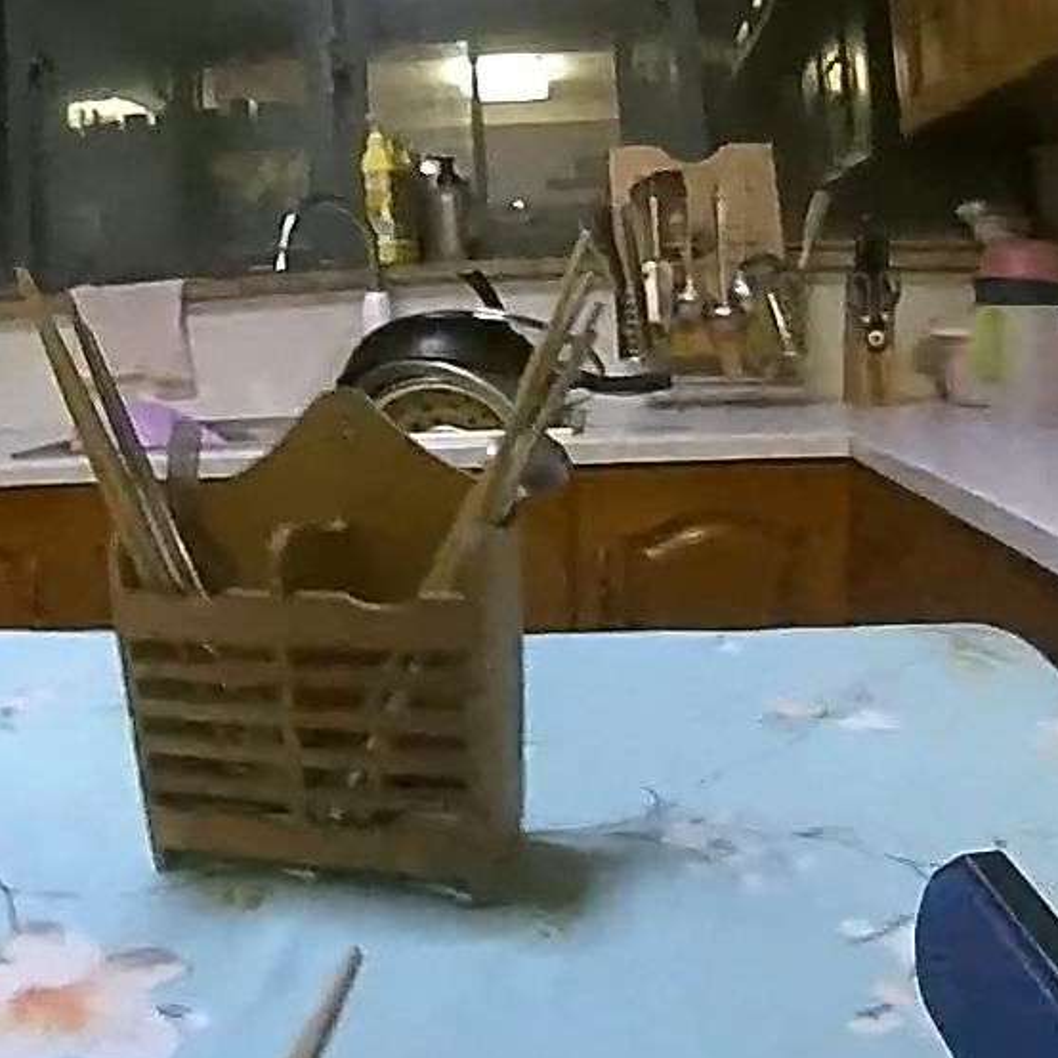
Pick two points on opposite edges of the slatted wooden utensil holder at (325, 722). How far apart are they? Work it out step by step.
Actual size ~ 18.4 cm
Edges: (317, 403), (317, 871)
Size in pixels = 871 - 403 = 468 px
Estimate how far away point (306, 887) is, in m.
0.43
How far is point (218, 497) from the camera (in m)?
0.48
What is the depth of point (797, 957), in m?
0.35
